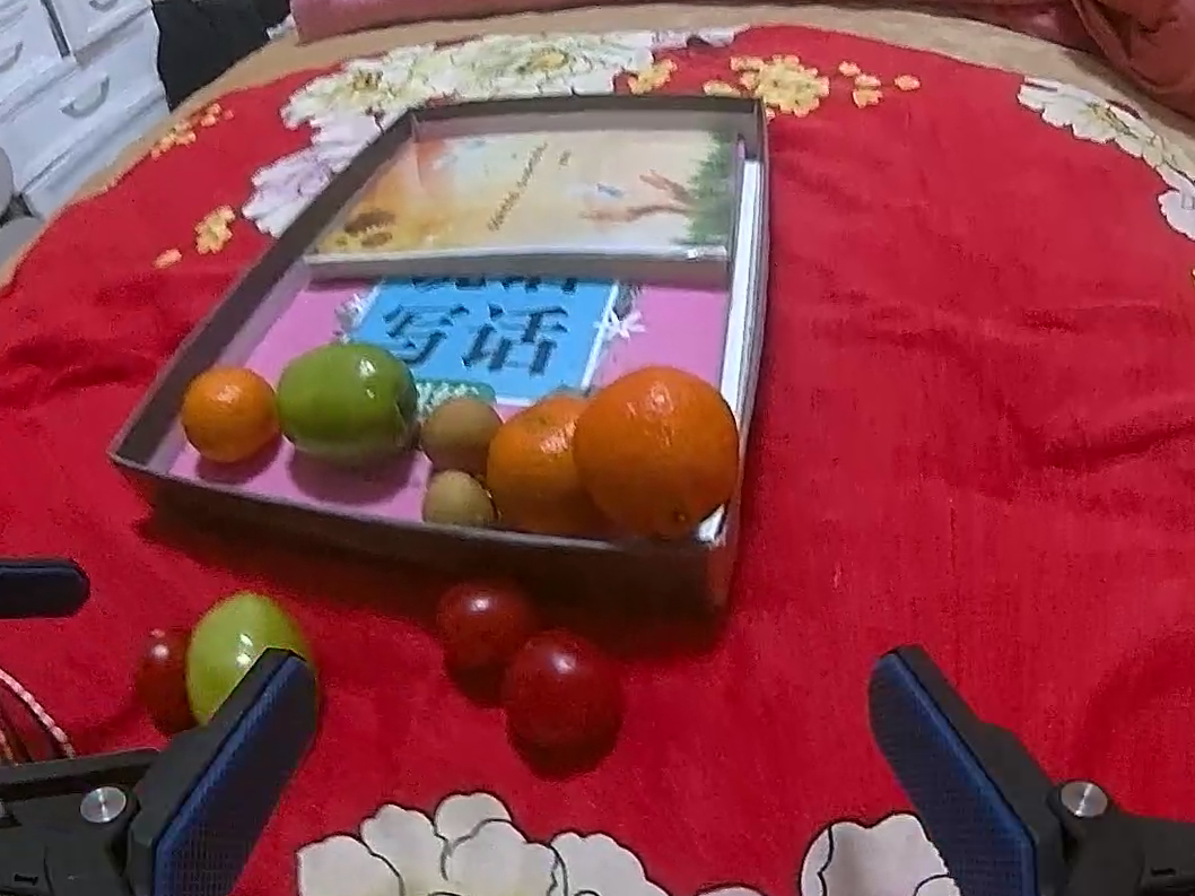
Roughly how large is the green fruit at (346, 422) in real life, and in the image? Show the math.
True size ≈ 4.1 cm
Edges: (346, 344), (346, 466)
Size in the image = 466 - 344 = 122 px
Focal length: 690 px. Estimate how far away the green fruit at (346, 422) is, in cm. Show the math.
Depth = focal length * true size / size in the image = 690 * 4.1 / 122 = 23.2 cm
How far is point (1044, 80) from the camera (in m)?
0.388
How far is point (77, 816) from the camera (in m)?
0.059
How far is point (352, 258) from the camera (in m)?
0.309
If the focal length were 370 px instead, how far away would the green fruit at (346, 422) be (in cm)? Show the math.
Depth = focal length * true size / size in the image = 370 * 4.1 / 122 = 12.4 cm
